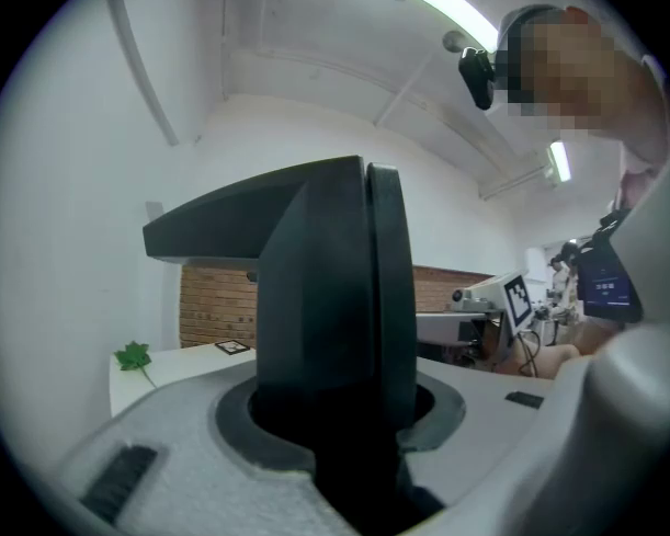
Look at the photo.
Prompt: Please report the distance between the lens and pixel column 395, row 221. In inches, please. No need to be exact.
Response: 3 in

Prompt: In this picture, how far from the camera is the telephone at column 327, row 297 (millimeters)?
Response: 63 mm

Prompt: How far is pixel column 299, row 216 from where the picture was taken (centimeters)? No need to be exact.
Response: 7 cm

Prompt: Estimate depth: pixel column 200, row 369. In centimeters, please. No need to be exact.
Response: 58 cm

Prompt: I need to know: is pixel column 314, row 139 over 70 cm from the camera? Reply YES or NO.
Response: YES

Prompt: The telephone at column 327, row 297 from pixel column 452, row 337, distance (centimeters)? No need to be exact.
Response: 13 cm

